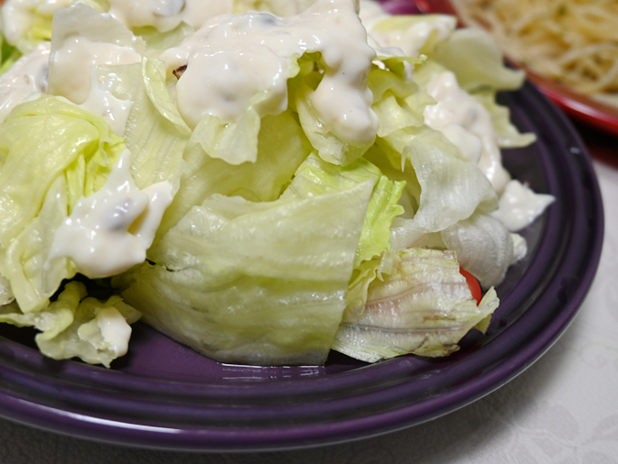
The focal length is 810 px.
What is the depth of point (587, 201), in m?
0.27
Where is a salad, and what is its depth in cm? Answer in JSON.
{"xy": [188, 152], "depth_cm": 22.2}
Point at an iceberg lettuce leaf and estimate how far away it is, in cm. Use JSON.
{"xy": [253, 277], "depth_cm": 21.3}
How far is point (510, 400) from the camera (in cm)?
24.1
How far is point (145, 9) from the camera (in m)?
0.25
